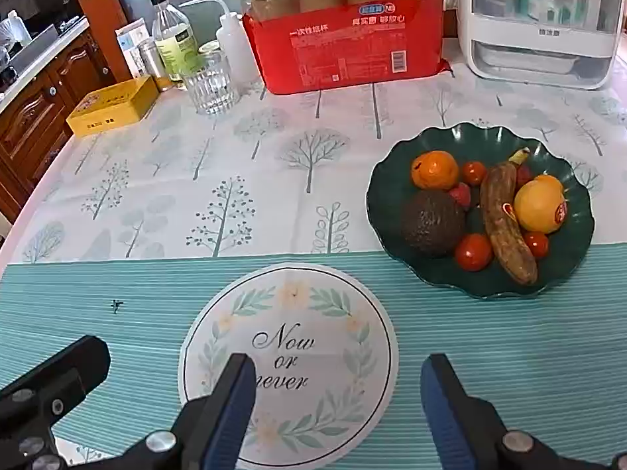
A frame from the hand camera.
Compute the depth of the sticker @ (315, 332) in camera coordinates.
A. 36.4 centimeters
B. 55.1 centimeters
A. 36.4 centimeters
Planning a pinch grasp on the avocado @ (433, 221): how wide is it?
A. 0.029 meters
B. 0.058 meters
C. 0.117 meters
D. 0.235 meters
B. 0.058 meters
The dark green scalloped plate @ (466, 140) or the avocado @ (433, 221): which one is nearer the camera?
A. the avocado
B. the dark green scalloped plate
A. the avocado
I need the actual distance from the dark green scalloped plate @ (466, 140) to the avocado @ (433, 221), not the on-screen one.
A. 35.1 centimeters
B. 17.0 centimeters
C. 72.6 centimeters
B. 17.0 centimeters
